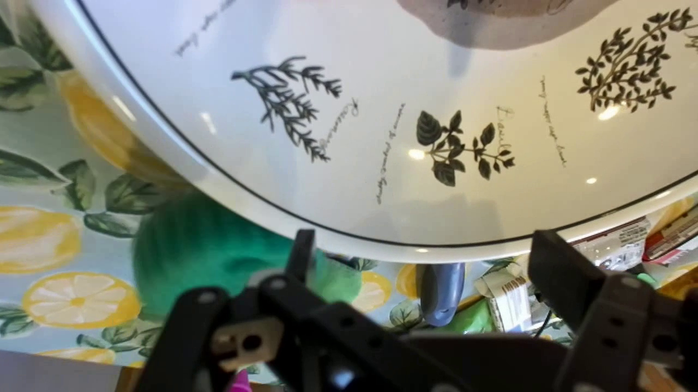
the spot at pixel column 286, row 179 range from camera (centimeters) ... 17.2
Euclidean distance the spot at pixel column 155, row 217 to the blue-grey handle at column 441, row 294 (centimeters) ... 21.5
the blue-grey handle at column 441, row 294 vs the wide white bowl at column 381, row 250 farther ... blue-grey handle
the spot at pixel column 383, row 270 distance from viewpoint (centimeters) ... 33.4
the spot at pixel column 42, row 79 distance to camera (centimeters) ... 17.8
